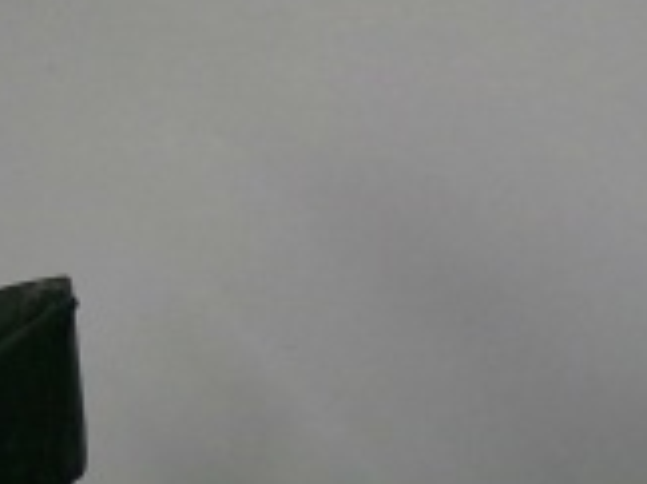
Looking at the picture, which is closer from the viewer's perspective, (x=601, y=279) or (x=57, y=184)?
(x=601, y=279)

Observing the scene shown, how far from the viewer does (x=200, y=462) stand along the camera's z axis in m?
0.139

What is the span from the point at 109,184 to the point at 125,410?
0.170 feet

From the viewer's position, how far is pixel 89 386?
0.491 feet

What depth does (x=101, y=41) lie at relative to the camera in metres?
0.206

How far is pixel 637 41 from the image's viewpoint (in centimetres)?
18.6

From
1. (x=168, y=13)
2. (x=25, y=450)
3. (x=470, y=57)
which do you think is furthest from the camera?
(x=168, y=13)

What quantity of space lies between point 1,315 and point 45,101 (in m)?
0.122

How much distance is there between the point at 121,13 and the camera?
0.211m

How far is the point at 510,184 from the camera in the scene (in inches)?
6.52

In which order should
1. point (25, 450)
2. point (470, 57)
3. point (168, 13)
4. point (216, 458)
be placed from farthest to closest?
point (168, 13), point (470, 57), point (216, 458), point (25, 450)

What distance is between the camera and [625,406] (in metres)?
0.135

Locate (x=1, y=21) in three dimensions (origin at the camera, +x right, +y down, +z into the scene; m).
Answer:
(-0.076, -0.053, 0.214)

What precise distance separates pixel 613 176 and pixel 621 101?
21 mm

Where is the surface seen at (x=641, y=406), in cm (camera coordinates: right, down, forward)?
(5.1, 2.7, 13.5)

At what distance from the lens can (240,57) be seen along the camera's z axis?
197 millimetres

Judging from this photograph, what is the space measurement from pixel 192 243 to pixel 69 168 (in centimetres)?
3.5

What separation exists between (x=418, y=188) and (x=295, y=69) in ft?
0.147

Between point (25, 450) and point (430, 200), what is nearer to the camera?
point (25, 450)

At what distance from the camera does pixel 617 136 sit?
170 millimetres

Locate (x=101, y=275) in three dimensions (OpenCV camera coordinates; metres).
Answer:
(-0.040, 0.006, 0.164)
